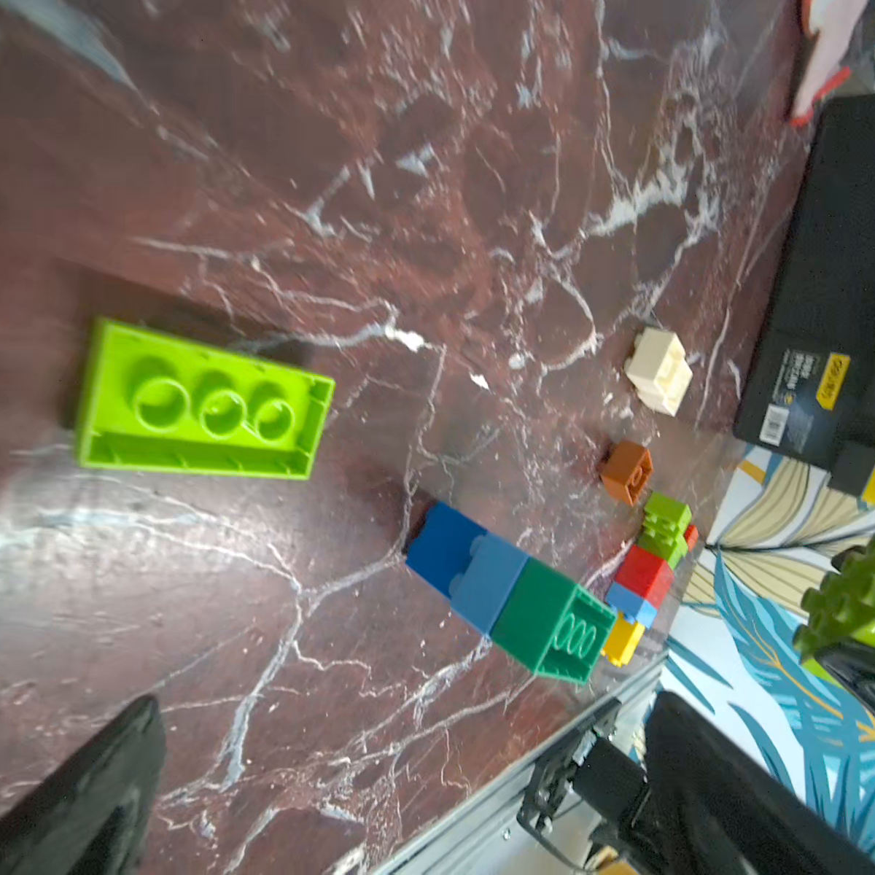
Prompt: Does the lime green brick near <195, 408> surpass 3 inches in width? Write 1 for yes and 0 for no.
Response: 0

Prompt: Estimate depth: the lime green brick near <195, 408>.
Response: 5.1 inches

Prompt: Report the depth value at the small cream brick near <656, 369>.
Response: 12.3 inches

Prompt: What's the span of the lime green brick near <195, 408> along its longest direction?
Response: 2.6 inches

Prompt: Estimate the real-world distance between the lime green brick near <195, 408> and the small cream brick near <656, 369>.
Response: 11.2 inches

